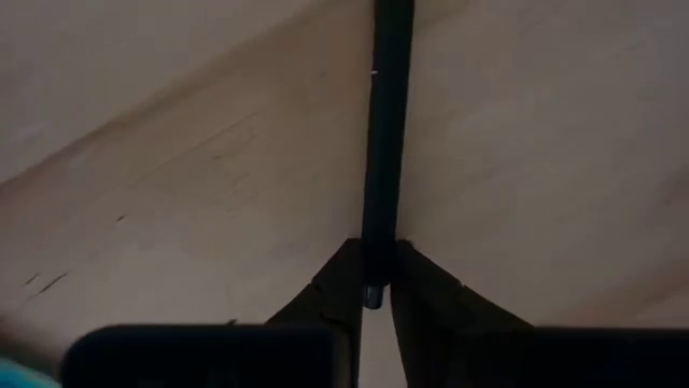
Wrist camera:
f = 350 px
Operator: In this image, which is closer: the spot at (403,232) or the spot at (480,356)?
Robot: The spot at (480,356)
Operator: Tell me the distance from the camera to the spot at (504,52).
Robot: 3.6 inches
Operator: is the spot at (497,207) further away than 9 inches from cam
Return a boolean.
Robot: False
